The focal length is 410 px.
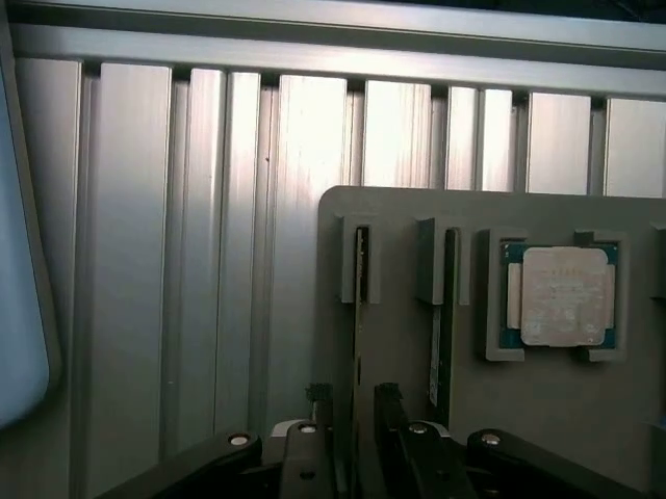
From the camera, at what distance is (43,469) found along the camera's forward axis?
0.181 m

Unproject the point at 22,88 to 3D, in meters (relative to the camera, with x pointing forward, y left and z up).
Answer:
(0.181, 0.138, 0.074)

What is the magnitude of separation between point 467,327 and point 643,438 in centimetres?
10.3

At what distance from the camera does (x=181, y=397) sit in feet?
0.607

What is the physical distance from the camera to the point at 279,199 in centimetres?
18.8

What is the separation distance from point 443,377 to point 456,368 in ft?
0.073

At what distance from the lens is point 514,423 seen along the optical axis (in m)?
0.190

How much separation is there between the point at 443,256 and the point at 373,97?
83 mm

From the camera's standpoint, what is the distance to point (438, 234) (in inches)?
6.55

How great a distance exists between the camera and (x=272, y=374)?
18.7cm

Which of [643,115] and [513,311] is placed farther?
[643,115]

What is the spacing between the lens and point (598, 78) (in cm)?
20.1

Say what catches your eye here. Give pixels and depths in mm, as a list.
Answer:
- square silver processor chip (562, 296): 177 mm
- grey holder (406, 218): 187 mm

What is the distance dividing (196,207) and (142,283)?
4.2 centimetres

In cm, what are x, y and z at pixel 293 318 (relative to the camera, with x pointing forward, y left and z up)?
(18.8, 1.7, -2.9)

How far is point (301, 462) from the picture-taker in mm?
87
